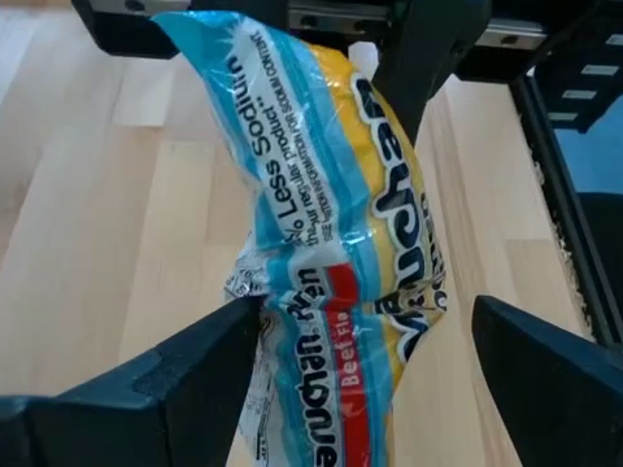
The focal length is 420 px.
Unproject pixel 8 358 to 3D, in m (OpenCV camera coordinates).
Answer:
(-0.195, 0.081, 0.273)

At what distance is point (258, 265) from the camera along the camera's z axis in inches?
4.13

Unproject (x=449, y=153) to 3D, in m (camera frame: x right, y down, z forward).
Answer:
(0.125, -0.072, 0.377)

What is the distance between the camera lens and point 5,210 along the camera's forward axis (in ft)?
1.061

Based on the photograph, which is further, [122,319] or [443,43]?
[122,319]

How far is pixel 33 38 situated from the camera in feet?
1.360

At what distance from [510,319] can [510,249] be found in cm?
27.3

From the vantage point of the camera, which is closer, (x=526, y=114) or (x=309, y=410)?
(x=309, y=410)

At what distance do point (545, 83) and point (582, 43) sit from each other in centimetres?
6.7

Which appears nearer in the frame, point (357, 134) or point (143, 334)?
point (357, 134)

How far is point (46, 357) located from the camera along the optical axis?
274 mm

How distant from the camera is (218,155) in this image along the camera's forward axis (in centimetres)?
36.0

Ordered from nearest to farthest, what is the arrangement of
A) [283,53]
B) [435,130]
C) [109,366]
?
1. [283,53]
2. [109,366]
3. [435,130]

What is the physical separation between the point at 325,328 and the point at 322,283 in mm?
11

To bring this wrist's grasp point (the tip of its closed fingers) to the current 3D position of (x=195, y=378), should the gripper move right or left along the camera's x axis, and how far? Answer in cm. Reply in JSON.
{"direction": "left", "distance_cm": 3.3}

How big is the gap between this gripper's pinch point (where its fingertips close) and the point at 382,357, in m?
0.014

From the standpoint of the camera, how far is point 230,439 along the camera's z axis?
8.7cm

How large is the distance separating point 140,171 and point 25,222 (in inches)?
3.57

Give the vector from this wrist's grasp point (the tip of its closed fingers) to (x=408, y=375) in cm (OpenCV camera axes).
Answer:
(5.2, 7.6, 17.2)

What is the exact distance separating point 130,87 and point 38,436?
1.344 feet

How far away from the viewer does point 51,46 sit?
411 mm

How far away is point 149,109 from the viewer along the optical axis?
1.244ft

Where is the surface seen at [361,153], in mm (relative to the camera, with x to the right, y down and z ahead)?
(11, -18, 96)

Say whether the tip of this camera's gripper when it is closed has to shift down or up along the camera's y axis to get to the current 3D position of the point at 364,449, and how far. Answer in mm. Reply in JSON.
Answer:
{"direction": "down", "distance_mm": 33}

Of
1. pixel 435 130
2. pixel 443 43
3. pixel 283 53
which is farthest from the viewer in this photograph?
pixel 435 130

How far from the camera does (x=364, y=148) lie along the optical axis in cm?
9.6

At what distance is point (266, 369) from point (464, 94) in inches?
15.42
